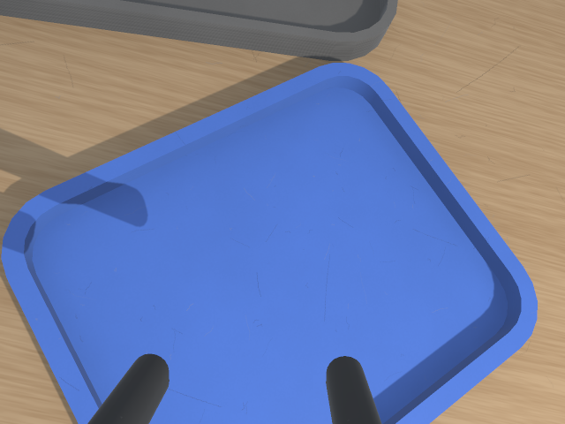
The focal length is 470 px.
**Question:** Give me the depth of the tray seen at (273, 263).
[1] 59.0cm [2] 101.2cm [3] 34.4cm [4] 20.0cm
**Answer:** 4

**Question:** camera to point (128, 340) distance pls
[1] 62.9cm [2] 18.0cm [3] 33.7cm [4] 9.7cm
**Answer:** 2

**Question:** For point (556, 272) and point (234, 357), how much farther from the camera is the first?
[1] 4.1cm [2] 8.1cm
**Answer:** 1

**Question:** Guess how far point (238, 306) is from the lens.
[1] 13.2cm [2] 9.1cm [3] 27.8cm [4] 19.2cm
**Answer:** 4

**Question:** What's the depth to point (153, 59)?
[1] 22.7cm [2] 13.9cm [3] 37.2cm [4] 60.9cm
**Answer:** 1

